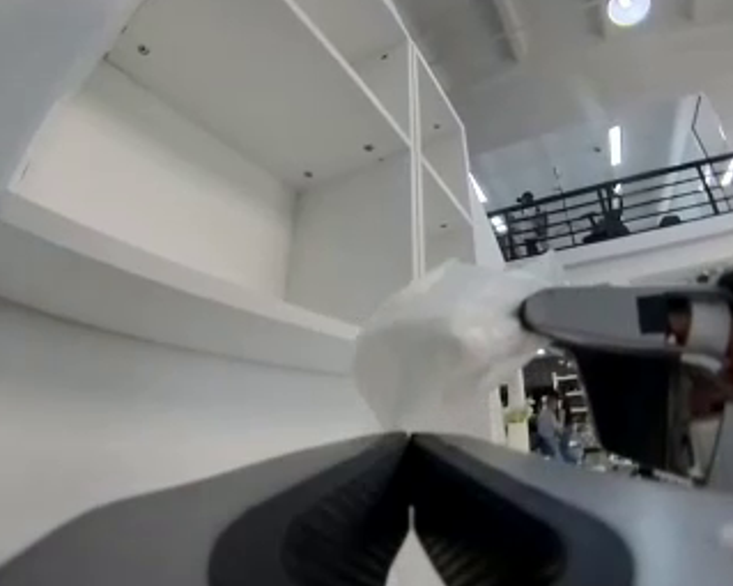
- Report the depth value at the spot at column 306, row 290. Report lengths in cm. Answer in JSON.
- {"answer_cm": 54.7}
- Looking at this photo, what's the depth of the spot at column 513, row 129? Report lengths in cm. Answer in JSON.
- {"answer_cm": 484.4}
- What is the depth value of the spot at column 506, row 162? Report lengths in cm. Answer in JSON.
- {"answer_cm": 540.0}
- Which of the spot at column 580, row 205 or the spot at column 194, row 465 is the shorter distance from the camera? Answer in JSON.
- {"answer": "spot at column 194, row 465"}
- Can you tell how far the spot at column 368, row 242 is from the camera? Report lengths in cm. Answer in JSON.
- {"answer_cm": 50.3}
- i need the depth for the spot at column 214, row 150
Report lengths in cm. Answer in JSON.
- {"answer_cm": 48.5}
